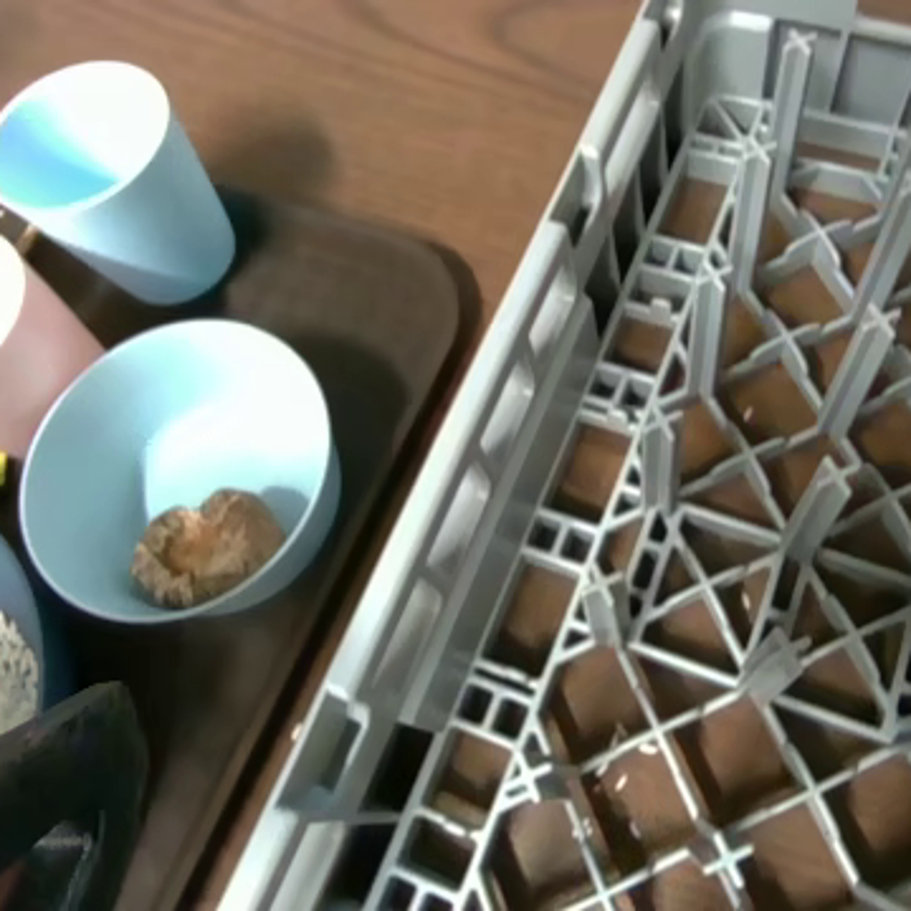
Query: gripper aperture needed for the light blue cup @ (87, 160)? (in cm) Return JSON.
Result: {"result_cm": 6.9}
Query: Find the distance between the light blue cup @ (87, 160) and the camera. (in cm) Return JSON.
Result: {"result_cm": 35.5}
